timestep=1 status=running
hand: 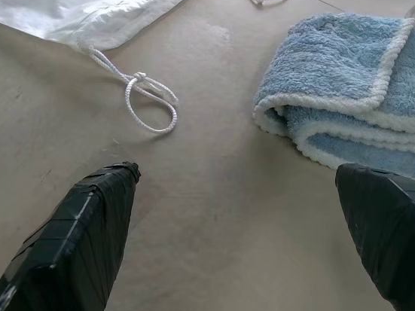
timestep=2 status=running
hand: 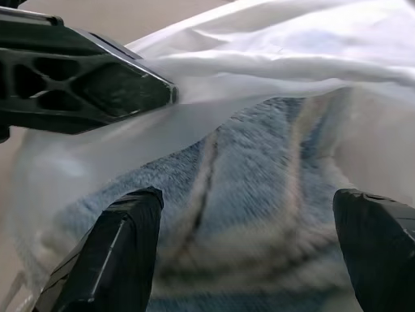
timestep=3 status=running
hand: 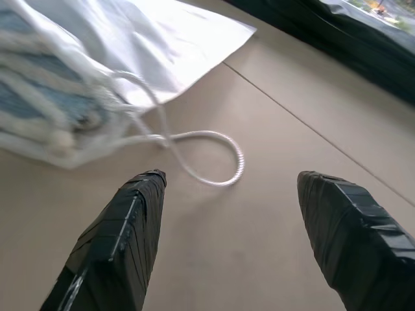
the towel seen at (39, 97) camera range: 123 millimeters
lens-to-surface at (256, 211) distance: 142 millimeters
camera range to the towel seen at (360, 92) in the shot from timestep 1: 151 millimeters
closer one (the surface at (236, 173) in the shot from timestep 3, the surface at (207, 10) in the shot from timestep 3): the surface at (236, 173) in the shot from timestep 3
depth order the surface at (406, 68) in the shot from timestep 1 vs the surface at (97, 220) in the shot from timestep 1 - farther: the surface at (406, 68) in the shot from timestep 1
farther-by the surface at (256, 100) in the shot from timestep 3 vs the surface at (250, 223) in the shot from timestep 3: 82 millimeters
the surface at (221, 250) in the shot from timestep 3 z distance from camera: 121 millimeters
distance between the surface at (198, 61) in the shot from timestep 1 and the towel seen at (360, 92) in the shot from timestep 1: 105 millimeters
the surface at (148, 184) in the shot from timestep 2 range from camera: 115 millimeters
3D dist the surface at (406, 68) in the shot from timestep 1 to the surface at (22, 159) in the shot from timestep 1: 203 millimeters
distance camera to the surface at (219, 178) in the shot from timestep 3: 153 millimeters
